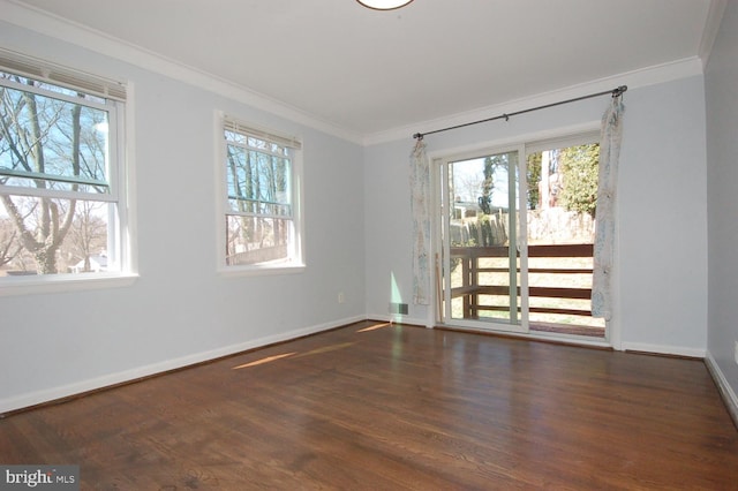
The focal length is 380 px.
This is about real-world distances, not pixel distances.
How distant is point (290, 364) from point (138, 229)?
5.38ft

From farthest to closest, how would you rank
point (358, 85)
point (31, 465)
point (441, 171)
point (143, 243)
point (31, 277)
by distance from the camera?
point (441, 171) > point (358, 85) > point (143, 243) > point (31, 277) > point (31, 465)

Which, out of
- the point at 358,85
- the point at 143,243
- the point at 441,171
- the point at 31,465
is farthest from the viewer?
the point at 441,171

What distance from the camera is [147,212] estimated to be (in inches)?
117

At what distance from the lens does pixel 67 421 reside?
219 centimetres

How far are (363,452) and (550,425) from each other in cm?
104

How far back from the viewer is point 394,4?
7.07 ft

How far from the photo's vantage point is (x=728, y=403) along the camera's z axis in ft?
7.33

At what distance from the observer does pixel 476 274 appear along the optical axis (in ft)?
14.7

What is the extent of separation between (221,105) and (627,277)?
162 inches

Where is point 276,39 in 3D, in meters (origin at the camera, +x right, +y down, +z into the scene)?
(-0.70, -1.55, 2.83)

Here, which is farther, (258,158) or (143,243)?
(258,158)

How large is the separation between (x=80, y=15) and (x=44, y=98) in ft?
1.99

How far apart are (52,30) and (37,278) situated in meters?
1.67

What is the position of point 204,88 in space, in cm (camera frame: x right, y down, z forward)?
(-149, -143, 340)

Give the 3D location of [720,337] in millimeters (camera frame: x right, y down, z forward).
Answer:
(2450, 640, 2619)

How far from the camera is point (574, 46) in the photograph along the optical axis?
298cm

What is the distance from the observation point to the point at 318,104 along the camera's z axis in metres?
4.14

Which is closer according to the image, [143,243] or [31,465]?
[31,465]

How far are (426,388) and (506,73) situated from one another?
282cm

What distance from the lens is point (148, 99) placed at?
3008 millimetres

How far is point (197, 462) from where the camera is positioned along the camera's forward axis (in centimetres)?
174
